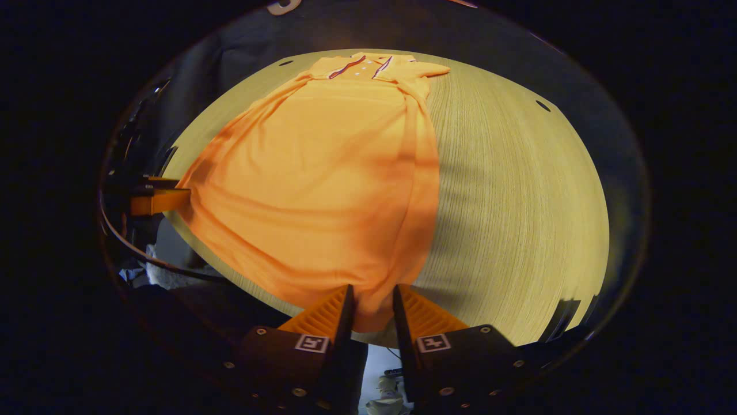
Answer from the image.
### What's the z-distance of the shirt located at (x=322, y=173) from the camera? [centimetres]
16.8

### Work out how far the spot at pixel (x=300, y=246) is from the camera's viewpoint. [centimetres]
14.1

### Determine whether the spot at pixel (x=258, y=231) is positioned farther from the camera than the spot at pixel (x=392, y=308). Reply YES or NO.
YES

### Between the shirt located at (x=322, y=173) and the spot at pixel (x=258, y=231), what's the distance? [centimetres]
8.7

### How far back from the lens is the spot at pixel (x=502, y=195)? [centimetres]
15.2

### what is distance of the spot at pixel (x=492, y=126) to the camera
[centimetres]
19.4

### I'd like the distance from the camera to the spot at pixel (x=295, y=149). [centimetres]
18.1

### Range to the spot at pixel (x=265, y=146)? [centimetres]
18.7

